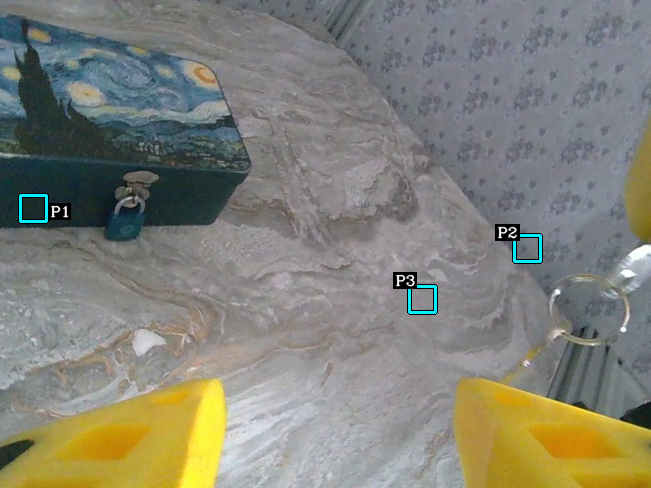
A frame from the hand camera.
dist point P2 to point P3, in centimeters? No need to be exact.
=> The distance is about 31 cm.
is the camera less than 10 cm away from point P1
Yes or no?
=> no
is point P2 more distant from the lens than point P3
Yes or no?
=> yes
